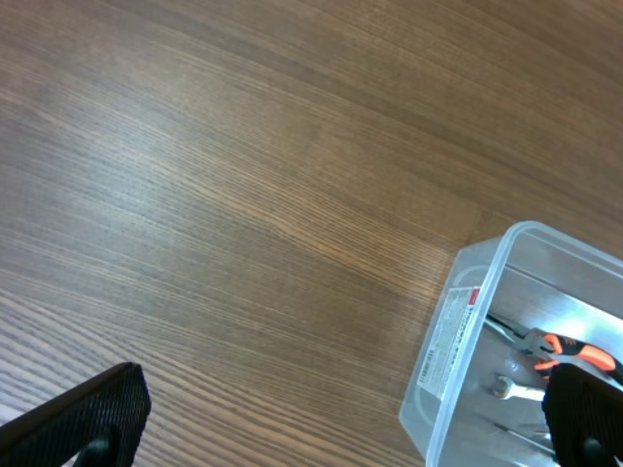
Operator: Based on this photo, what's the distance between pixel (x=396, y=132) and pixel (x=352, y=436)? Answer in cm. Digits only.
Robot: 26.0
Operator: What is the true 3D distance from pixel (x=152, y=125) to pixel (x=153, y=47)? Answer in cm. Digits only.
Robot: 6.7
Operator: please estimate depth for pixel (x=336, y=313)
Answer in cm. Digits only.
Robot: 34.8
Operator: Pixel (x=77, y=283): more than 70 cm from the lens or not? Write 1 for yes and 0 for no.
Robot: 0
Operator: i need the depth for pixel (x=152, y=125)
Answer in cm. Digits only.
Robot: 35.0
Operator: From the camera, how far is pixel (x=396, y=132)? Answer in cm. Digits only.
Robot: 37.1
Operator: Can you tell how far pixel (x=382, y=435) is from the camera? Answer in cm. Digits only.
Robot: 34.1
